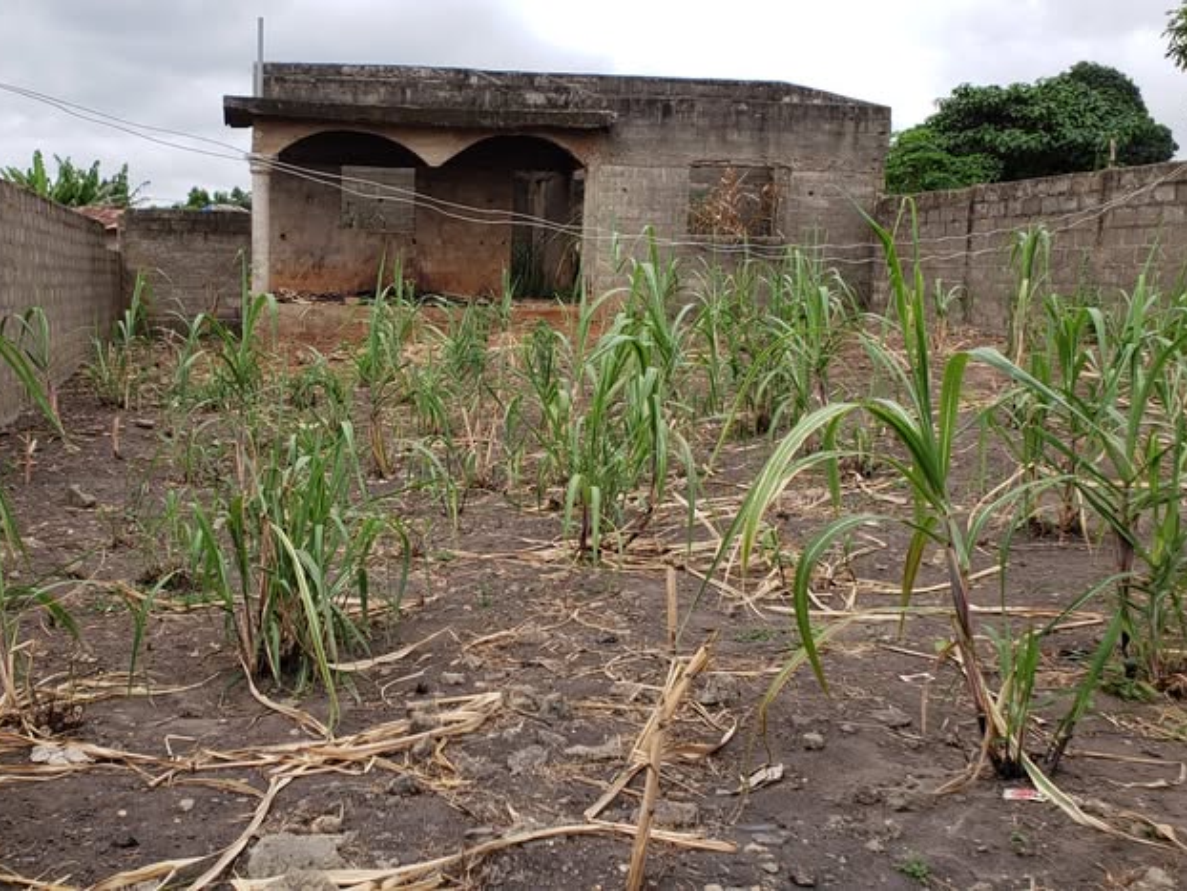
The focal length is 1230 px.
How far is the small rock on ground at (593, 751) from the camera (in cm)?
215.8
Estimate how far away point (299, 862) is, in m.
1.81
